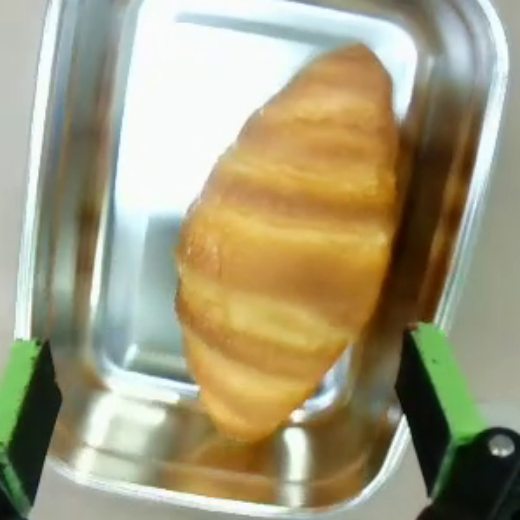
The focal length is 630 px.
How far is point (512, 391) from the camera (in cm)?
23.9
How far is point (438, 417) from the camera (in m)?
0.11
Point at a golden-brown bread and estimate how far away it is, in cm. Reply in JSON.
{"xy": [297, 234], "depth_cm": 18.5}
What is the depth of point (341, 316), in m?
0.19
